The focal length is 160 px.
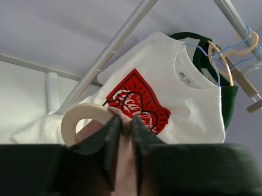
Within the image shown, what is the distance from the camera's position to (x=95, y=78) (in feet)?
2.35

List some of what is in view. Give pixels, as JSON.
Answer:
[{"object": "hanger hook", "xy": [79, 116]}, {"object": "t-shirt", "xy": [124, 163]}]

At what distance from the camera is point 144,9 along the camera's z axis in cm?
26.8

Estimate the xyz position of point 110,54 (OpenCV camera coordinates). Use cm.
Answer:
(-4.4, -9.4, 32.4)

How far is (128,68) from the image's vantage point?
21.94 inches

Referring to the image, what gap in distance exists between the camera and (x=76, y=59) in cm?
62.1

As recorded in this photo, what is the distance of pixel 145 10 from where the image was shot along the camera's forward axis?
0.27m

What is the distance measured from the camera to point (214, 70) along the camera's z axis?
0.47 meters

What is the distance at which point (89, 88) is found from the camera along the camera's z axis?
0.67 metres

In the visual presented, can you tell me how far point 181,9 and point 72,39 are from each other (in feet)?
1.29

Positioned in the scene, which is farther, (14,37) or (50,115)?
(14,37)

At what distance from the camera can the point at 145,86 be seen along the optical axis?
546 mm

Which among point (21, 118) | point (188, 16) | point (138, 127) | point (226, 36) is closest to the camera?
point (138, 127)

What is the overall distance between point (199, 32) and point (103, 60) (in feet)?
1.64

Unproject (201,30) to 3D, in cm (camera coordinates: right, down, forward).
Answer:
(28.1, -28.3, 64.6)

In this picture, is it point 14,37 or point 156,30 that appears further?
point 156,30

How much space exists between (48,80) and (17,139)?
0.22 m

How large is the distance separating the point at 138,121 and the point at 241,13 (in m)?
0.74
